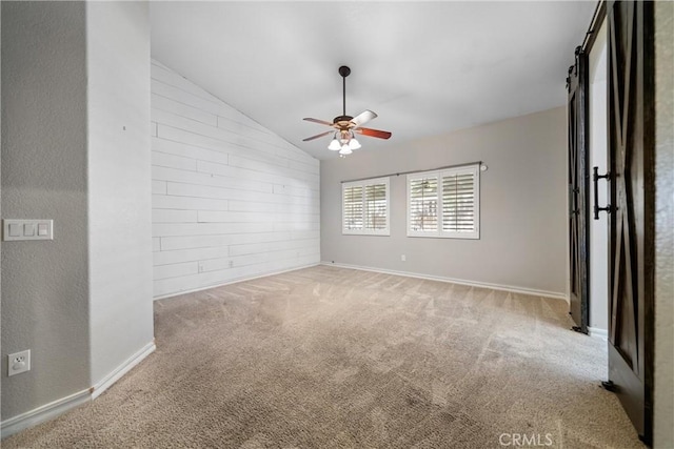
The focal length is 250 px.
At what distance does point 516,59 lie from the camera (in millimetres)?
2793

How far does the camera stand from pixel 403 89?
355 centimetres

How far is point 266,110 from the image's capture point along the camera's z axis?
4594 millimetres

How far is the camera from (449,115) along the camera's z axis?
4059 millimetres

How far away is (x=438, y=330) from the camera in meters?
2.57

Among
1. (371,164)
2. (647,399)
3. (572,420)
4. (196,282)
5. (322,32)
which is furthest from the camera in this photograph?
(371,164)

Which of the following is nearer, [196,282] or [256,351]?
[256,351]

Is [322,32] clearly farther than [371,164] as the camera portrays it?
No

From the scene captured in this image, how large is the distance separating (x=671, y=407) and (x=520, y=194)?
11.2ft

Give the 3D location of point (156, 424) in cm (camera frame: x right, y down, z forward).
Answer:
(-100, 111, 138)

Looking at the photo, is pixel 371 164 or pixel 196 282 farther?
pixel 371 164

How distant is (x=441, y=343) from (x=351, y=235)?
12.9 feet

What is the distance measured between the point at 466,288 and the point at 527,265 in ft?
3.14

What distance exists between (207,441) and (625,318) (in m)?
2.42

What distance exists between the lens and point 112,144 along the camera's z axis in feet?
5.82

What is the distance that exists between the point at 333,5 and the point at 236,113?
9.70ft

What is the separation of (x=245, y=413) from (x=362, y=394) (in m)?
0.71

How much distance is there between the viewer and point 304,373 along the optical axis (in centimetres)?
184

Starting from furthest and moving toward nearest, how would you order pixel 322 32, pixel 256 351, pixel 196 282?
pixel 196 282 → pixel 322 32 → pixel 256 351

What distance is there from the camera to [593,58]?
2291mm

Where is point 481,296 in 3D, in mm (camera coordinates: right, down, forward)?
(2185, 1081, 3758)

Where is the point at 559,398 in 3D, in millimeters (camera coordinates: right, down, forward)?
(1412, 1101, 1578)

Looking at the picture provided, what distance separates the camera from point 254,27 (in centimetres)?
281
